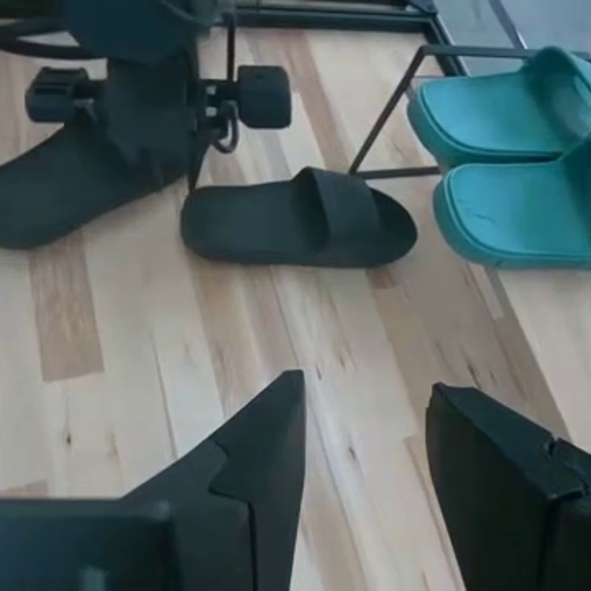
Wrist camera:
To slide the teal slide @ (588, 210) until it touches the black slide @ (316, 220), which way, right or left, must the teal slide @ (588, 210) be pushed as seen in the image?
left
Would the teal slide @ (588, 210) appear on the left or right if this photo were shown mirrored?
left
